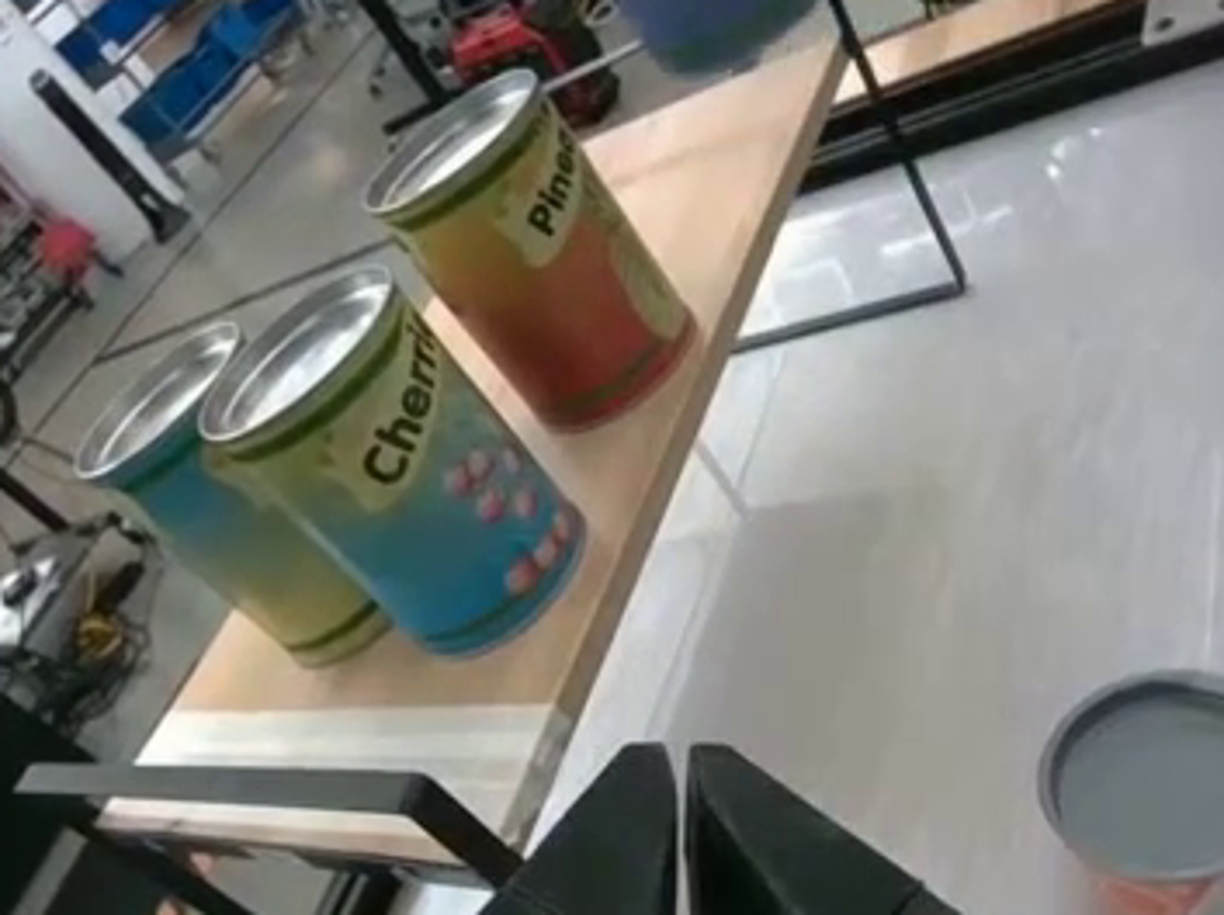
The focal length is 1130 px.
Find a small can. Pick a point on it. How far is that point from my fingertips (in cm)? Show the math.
Where the fingertips would meet: pixel (680, 793), depth ~ 11.0 cm
Small can: pixel (490, 199), depth ~ 32.9 cm
Ahead = object depth - fingertip depth = 32.9 - 11.0 = 21.9 cm
Right of the fingertips ~ -3.5 cm
Down from the fingertips ~ -13.5 cm
Total distance = sqrt(ahead**2 + right**2 + down**2) = sqrt(21.9**2 + (-3.5)**2 + (-13.5)**2) = 26.0 cm
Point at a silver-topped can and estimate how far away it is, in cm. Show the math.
Location: (230, 535)
Edges: (144, 376), (288, 653)
Size in pixels = sqrt((288 - 144)**2 + (653 - 376)**2) = 312 px
Actual size ~ 10.1 cm
Depth = focal length * actual size / size in pixels = 1130 * 10.1 / 312 = 36.6 cm
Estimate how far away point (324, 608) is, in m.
0.364
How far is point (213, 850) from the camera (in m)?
0.367
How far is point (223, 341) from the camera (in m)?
0.350
